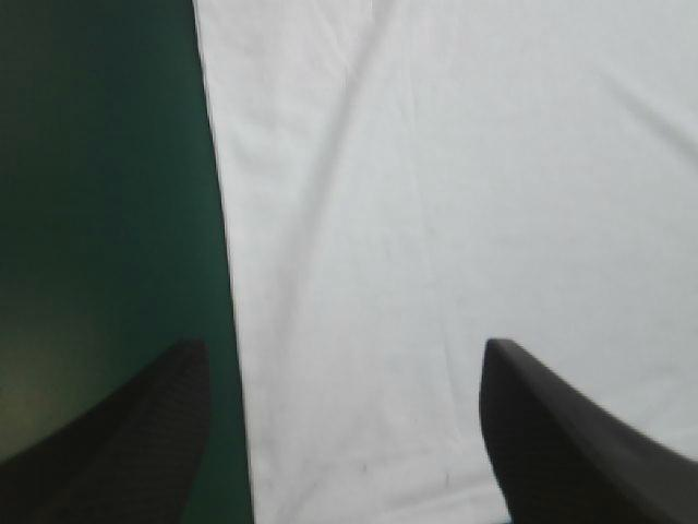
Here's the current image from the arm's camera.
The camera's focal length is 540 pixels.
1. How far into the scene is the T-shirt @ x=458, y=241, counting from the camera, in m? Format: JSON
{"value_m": 0.331}
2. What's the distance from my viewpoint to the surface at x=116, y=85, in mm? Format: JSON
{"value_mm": 320}
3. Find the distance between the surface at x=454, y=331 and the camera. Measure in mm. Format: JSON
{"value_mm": 320}
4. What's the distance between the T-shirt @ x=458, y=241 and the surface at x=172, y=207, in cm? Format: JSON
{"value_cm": 17.1}
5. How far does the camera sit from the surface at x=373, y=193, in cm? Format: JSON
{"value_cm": 33.0}
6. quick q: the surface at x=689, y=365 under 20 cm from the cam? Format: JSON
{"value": false}
